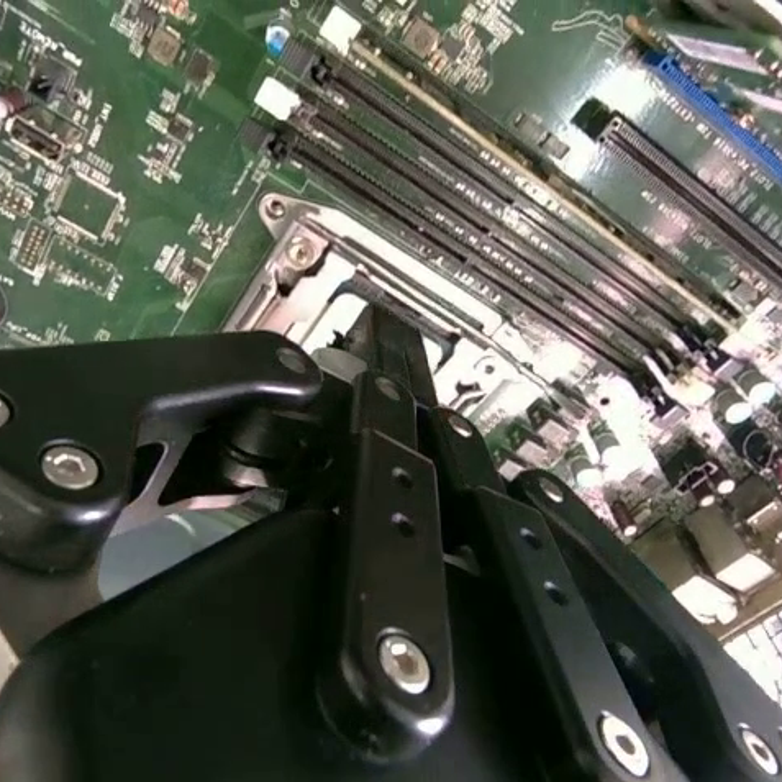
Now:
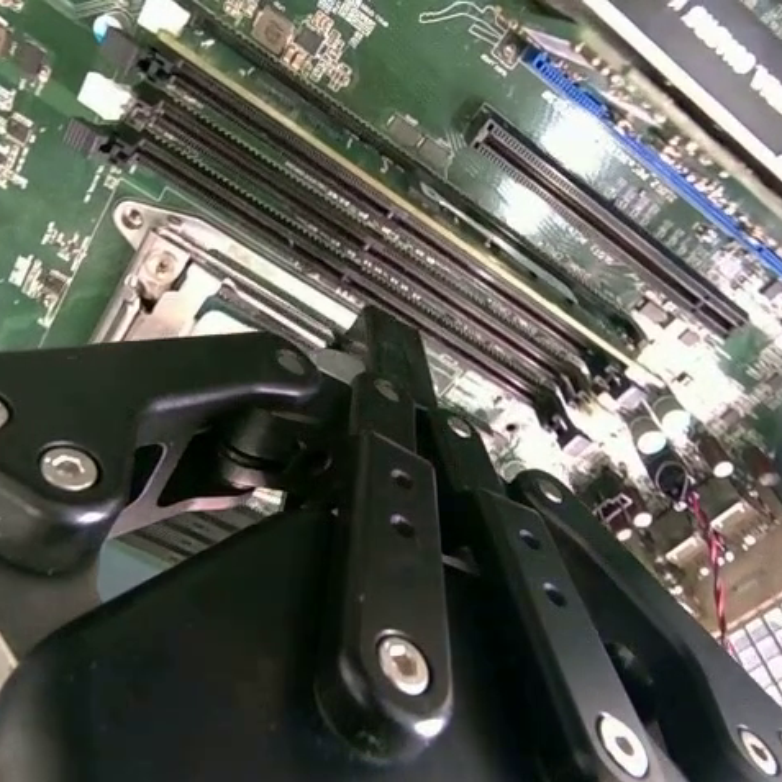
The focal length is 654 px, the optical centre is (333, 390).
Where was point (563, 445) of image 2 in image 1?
[659, 415]
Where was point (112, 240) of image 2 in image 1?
[253, 229]
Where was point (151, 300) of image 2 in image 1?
[286, 285]
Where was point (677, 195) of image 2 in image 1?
[774, 183]
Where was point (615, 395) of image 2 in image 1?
[713, 368]
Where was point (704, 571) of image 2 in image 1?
[781, 534]
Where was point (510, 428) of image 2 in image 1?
[604, 402]
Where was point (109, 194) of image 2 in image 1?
[255, 187]
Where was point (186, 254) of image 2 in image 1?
[324, 242]
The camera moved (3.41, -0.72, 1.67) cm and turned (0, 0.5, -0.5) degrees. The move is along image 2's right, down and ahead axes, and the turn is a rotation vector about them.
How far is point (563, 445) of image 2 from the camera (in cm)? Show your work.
In image 1: (659, 415)
Lens distortion: small
Corrected for the turn = (659, 415) rotated by (0, -0.5, 0.5) degrees = (652, 418)
Parallax in x = 652 - 563 = 89 px
Pixels from centre = 652 - 333 = 319 px
Depth = (focal length * move right - pixels from centre * move ahead) / parallax = (654 * 3.41 - 319 * 1.67) / 89 = (2230.14 - 532.73) / 89 = 1697.41 / 89 = 19.1 cm
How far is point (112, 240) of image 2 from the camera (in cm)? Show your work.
In image 1: (253, 229)
Lens distortion: small
Corrected for the turn = (253, 229) rotated by (0, -0.5, 0.5) degrees = (249, 228)
Parallax in x = 249 - 112 = 137 px
Pixels from centre = 249 - 333 = -84 px
Depth = (focal length * move right - pixels from centre * move ahead) / parallax = (654 * 3.41 - (-84) * 1.67) / 137 = (2230.14 - (-140.28)) / 137 = 2370.42 / 137 = 17.3 cm
